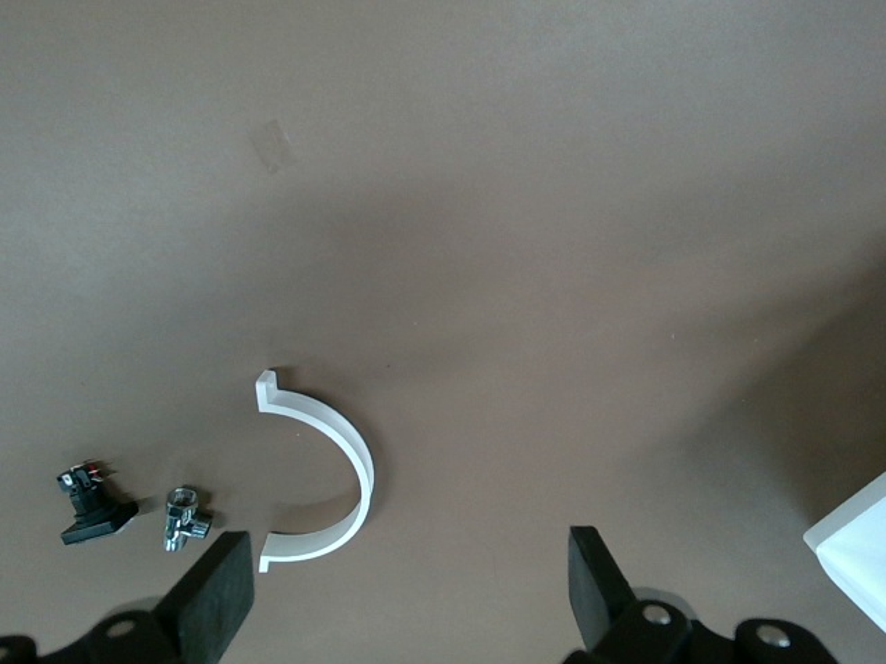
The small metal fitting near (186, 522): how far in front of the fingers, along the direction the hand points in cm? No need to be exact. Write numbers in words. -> Twenty-nine centimetres.
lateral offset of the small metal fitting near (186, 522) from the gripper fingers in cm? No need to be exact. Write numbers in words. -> Left by twenty-two centimetres.
